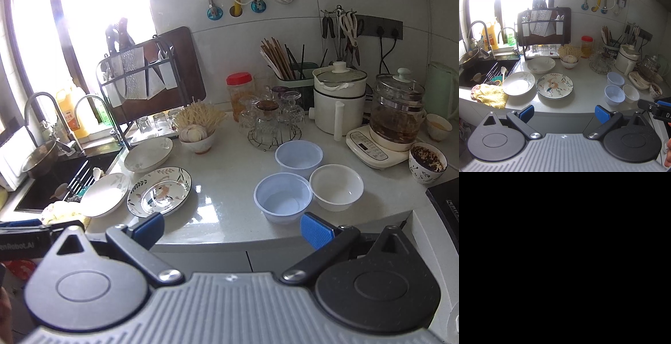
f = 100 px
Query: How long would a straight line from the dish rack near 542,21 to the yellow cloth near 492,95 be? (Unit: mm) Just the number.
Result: 523
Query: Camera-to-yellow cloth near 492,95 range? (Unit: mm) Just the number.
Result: 426
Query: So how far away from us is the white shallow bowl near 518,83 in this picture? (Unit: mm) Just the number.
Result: 518
